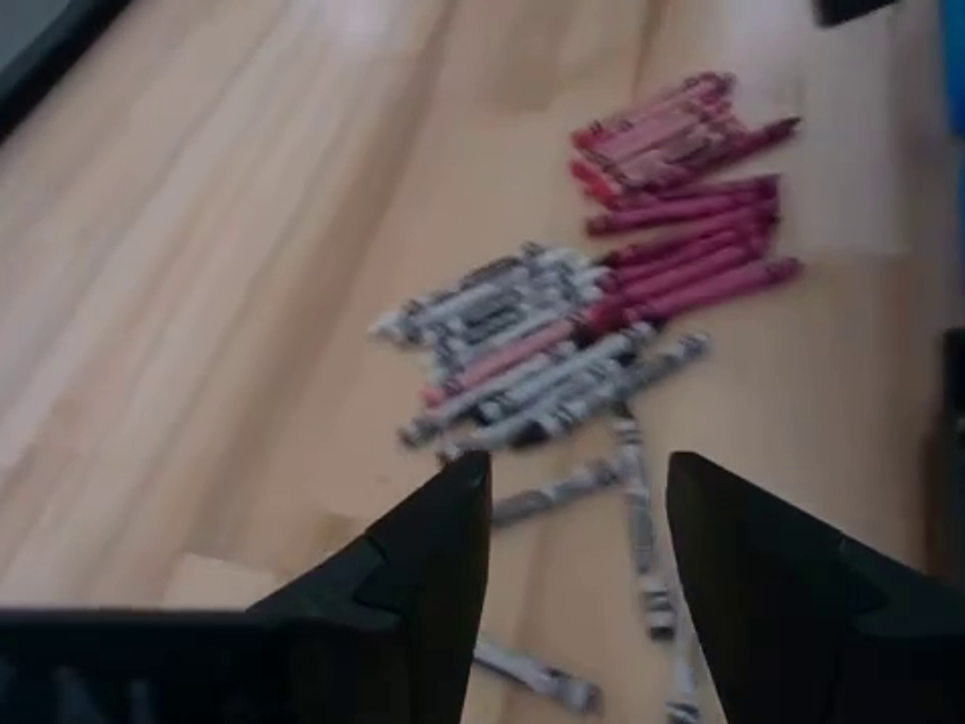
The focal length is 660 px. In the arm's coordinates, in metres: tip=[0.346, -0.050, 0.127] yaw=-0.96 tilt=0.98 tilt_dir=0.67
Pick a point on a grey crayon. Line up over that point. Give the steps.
Grey crayon: at (517, 668)
Going straight down, the gripper lands at: (591, 662)
Gap right in the image ≈ -0.023 m
Gap up in the image ≈ -0.002 m
Image right, in the arm's axes = (cos(yaw), sin(yaw)) = (cos(-0.96), sin(-0.96)) = (0.574, -0.819)
Image up, in the arm's axes = (-sin(yaw), cos(yaw)) = (0.819, 0.574)
Move = gap right × image right + gap up × image up = -0.023 × (0.574, -0.819) + (-0.002) × (0.819, 0.574) = (-0.015, 0.018) m
New position = tip + move = (0.346, -0.050) + (-0.015, 0.018) = (0.331, -0.032) m
Length of the move = √((-0.015)² + 0.018²) = 0.023 m
Already lined up (within 0.02 m)? 0.023 ≥ 0.02, so no
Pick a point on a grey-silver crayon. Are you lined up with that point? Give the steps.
Grey-silver crayon: at (505, 404)
Going straight down, the gripper lands at: (591, 662)
Gap right in the image ≈ -0.028 m
Gap up in the image ≈ 0.094 m
Image right, in the arm's axes = (cos(yaw), sin(yaw)) = (cos(-0.96), sin(-0.96)) = (0.574, -0.819)
Image up, in the arm's axes = (-sin(yaw), cos(yaw)) = (0.819, 0.574)
Move = gap right × image right + gap up × image up = -0.028 × (0.574, -0.819) + 0.094 × (0.819, 0.574) = (0.061, 0.077) m
New position = tip + move = (0.346, -0.050) + (0.061, 0.077) = (0.407, 0.027) m
Length of the move = √(0.061² + 0.077²) = 0.098 m
Lined up (within 0.02 m)? 0.098 ≥ 0.02, so no
